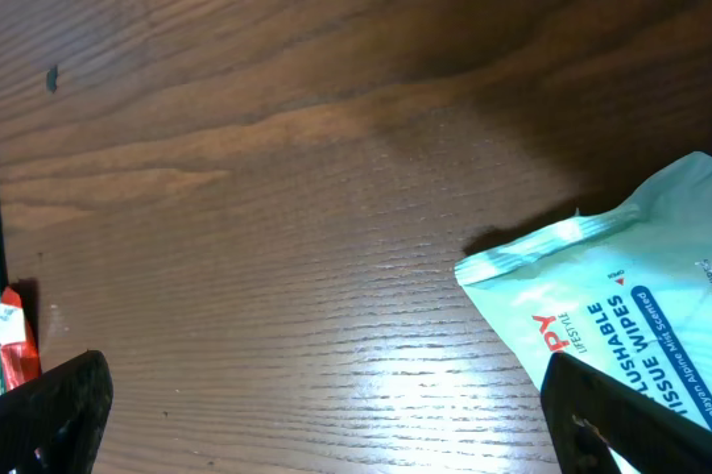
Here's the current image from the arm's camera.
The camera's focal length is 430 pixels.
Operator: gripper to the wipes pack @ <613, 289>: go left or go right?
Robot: right
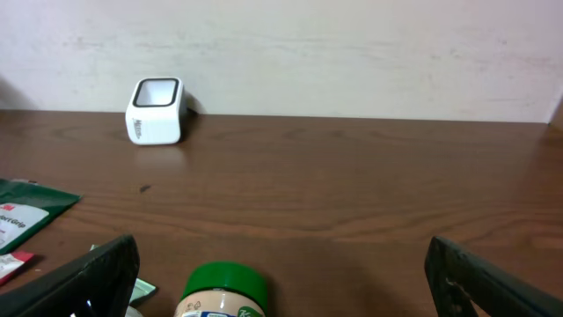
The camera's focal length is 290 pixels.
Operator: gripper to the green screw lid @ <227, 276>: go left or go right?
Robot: left
